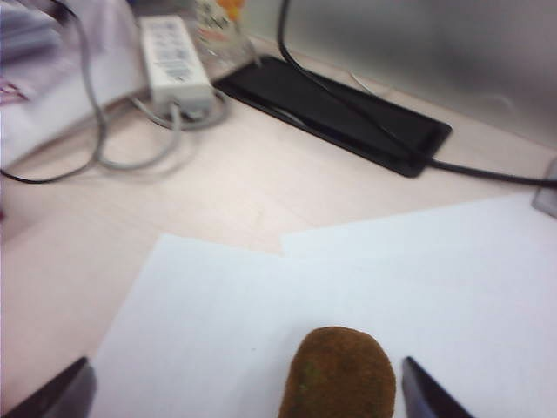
Input: Operator check: the black flat slab at 339,113 left or right of TCP?
Output: right
Input: What's the distance from the claw tips to the kiwi at 339,375 in cm?
Output: 11.0 cm
Input: From the wrist camera view, how far is the power strip at 174,56 from the fingertips in cm?
Output: 41.8 cm
